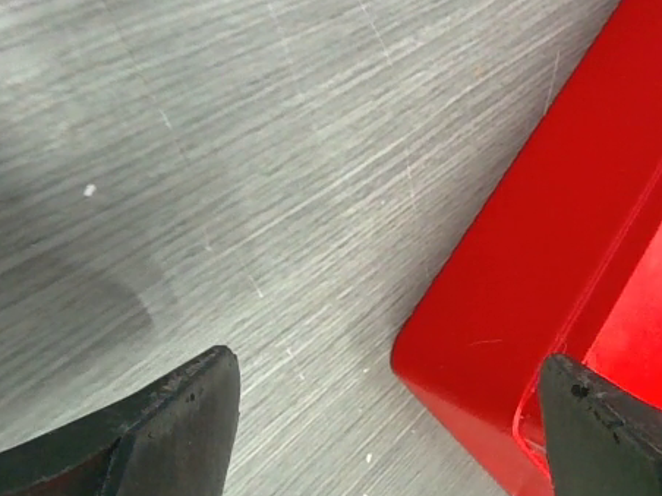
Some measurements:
Q1. What's the depth to the point at <172, 490>? A rough figure will do.
A1. 105 millimeters

Q2. What's the depth to the point at <94, 21>? A rough figure will do.
A2. 129 millimeters

Q3. What's the depth to the point at <519, 170>? A rough figure will do.
A3. 244 millimeters

Q4. What's the depth to the point at <473, 144>? A rough figure will do.
A4. 228 millimeters

Q5. What's the depth to the point at <220, 391>? A rough figure will do.
A5. 134 millimeters

Q6. What's the depth to the point at <76, 262>? A rough figure will do.
A6. 140 millimeters

Q7. How far back from the lens is the point at <598, 126>? A rough figure will do.
A7. 239 millimeters

